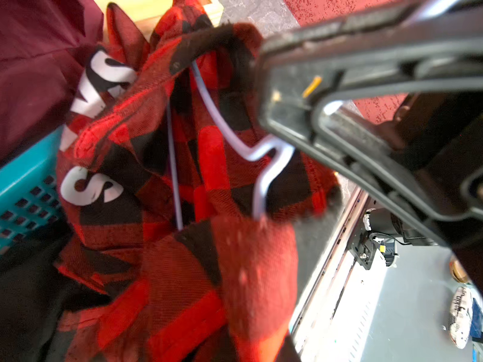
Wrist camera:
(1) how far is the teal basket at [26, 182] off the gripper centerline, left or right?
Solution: Left by 16.4 cm.
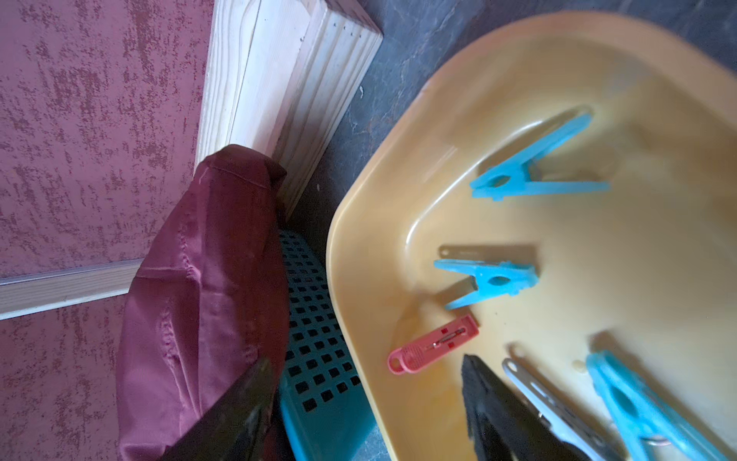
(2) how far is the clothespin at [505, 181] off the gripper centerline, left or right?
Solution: Right by 7.3 cm.
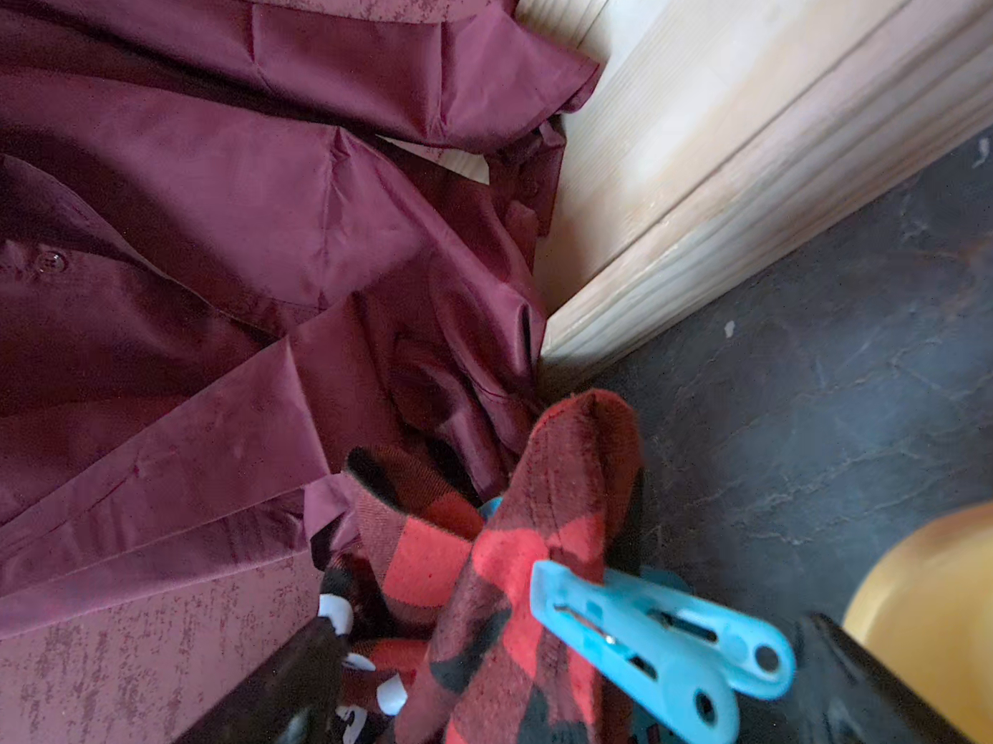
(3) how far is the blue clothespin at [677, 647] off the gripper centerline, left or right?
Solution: Right by 2.0 cm.
